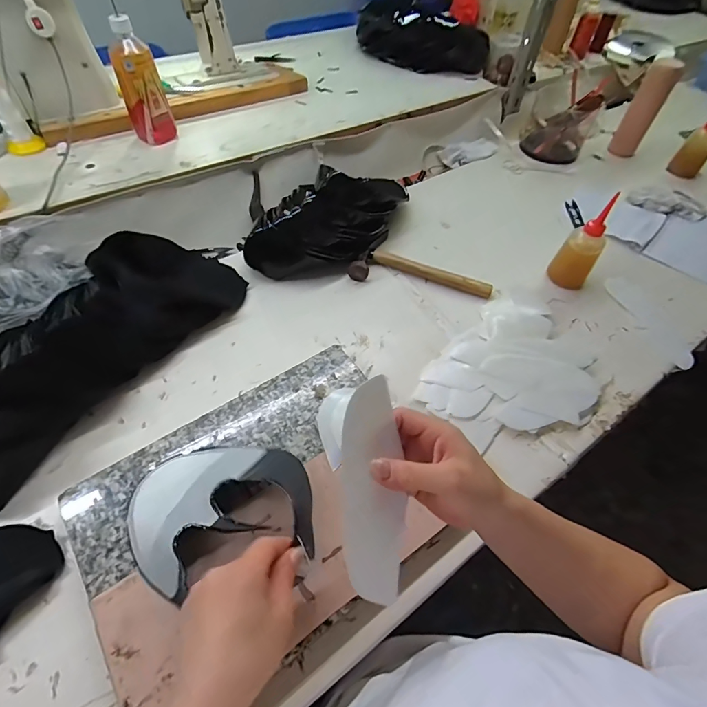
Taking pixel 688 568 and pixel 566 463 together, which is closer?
pixel 566 463

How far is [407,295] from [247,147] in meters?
0.420

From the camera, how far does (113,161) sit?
0.726 metres

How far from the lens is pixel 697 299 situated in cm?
71.5

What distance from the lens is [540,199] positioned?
887mm

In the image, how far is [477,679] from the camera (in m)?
0.257

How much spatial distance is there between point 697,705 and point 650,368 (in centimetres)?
52.7

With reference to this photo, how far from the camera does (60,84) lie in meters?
0.716

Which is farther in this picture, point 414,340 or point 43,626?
point 414,340

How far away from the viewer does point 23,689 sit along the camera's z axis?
371 mm

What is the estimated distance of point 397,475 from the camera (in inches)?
11.87

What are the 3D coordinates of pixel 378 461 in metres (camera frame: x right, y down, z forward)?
(0.019, 0.080, 0.303)

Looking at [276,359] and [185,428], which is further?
[276,359]

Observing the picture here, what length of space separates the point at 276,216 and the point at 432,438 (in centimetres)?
50.1

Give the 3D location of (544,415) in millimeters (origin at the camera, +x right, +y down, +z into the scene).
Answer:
(260, 85, 555)

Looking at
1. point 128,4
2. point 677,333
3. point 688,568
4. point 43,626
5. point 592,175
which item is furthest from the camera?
point 128,4

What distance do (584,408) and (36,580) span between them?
68.3 centimetres

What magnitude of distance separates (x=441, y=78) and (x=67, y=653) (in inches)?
49.43

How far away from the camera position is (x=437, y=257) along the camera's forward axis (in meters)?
0.797

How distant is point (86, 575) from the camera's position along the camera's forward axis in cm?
40.5

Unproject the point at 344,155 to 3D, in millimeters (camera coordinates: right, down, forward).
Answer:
(-18, -414, 849)

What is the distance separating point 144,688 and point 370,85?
1.131 m

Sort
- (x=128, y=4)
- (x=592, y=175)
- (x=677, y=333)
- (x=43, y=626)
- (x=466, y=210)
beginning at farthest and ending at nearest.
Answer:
(x=128, y=4), (x=592, y=175), (x=466, y=210), (x=677, y=333), (x=43, y=626)
